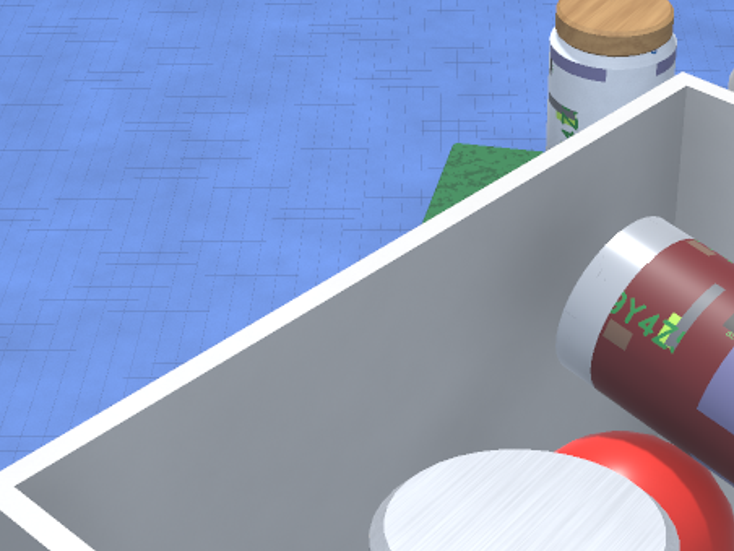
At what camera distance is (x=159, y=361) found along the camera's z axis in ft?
2.723

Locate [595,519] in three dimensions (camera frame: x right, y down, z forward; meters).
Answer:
(0.063, 0.067, 0.461)

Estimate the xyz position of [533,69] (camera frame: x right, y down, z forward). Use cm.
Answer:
(10.6, -13.1, 106.6)

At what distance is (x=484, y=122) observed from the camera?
1.012 metres

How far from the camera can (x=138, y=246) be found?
35.96 inches

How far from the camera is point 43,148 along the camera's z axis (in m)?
1.001

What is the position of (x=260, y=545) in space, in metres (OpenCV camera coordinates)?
(-0.032, 0.082, 0.517)

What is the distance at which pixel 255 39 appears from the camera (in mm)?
1109

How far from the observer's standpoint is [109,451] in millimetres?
451

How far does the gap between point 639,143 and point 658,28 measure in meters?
0.314

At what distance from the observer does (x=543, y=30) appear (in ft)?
3.641

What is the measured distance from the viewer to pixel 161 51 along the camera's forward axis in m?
1.099

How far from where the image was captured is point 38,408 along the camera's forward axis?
0.803m
